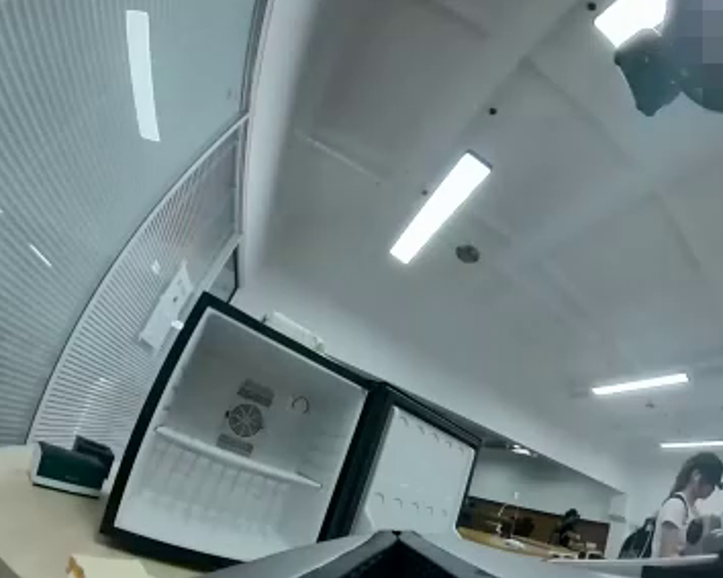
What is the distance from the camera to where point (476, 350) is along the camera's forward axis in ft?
13.735

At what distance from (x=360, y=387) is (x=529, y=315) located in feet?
11.488

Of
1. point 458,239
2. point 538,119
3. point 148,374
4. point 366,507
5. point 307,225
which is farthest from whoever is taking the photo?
point 307,225

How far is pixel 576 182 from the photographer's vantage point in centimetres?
241.4

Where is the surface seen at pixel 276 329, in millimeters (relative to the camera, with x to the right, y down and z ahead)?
(-185, 84, 666)

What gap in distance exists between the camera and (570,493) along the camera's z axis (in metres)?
3.992

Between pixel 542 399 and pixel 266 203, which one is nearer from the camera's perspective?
pixel 266 203

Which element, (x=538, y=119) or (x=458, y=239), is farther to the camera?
(x=458, y=239)

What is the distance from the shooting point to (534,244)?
2.953 metres

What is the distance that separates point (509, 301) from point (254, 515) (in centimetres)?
356.7

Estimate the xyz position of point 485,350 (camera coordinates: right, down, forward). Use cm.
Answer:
(176.5, 82.0, 413.7)

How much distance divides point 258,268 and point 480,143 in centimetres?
267.6

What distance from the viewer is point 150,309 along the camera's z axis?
60.18 inches

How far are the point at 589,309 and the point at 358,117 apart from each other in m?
3.151

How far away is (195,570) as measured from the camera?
36.9 cm

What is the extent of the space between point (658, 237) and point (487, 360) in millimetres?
2715

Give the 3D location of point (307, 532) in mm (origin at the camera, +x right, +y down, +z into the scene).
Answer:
(-129, 501, 514)

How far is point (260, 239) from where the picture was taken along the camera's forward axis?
3.108 metres

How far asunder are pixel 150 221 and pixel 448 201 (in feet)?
5.887

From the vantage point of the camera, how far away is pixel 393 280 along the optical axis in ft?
13.098

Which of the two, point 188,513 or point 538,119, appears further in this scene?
point 538,119

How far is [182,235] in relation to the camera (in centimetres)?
162.5

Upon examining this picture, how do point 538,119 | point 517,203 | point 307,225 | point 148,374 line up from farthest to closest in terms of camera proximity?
point 307,225, point 517,203, point 538,119, point 148,374
